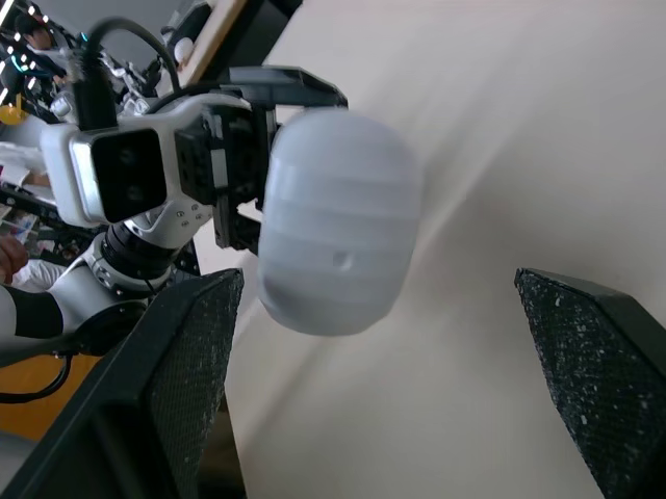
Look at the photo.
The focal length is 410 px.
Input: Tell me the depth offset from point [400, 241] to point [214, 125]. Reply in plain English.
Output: Point [214, 125] is farther by 7.9 cm.
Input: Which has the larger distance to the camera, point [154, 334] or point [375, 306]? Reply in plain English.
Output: Looks like point [375, 306].
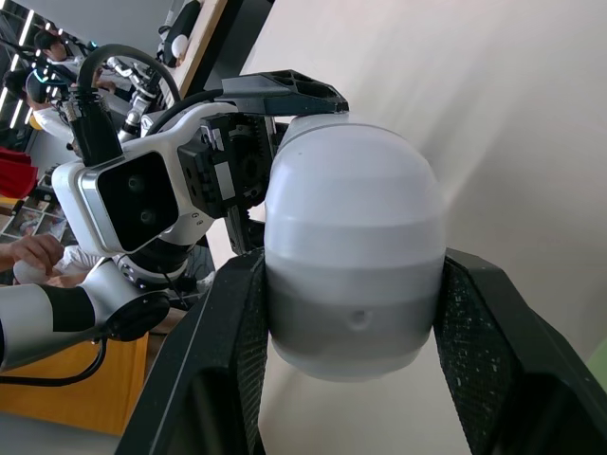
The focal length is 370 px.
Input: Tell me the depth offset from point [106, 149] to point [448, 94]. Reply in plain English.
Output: Point [448, 94] is farther by 9.0 cm.
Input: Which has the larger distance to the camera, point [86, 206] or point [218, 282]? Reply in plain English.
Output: Looks like point [86, 206].
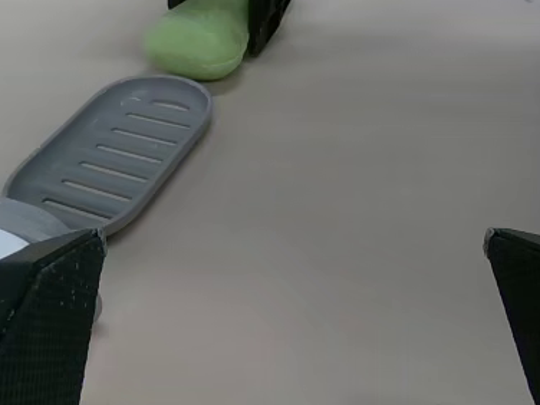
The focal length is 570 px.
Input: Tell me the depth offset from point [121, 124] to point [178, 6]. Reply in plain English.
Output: Point [178, 6] is farther by 3.7 cm.
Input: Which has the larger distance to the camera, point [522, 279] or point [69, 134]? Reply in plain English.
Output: Looks like point [69, 134].
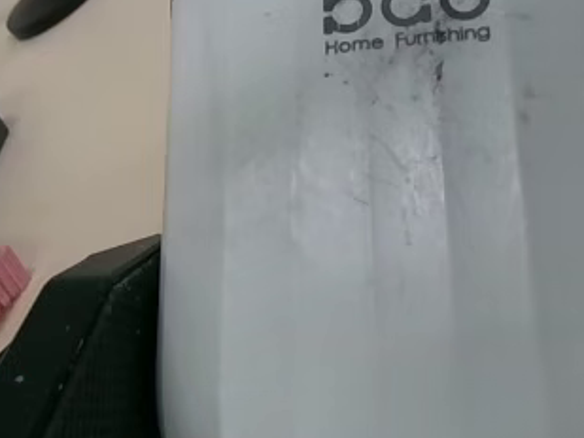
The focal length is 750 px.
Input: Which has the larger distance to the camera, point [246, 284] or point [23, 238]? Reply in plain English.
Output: Looks like point [23, 238].
